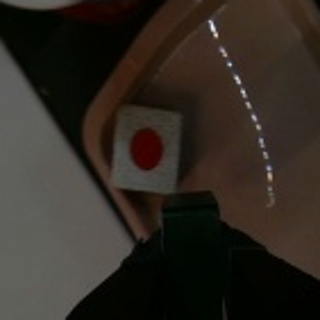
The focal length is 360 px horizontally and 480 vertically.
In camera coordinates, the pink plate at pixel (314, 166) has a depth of 21.6 cm.
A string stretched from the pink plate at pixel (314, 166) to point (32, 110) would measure 18.0 cm.
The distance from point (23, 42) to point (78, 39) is 3.5 cm.
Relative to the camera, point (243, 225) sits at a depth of 22.1 cm.
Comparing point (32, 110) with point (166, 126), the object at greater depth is point (32, 110).
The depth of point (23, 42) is 23.4 cm.
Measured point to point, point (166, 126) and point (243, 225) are 6.9 cm apart.
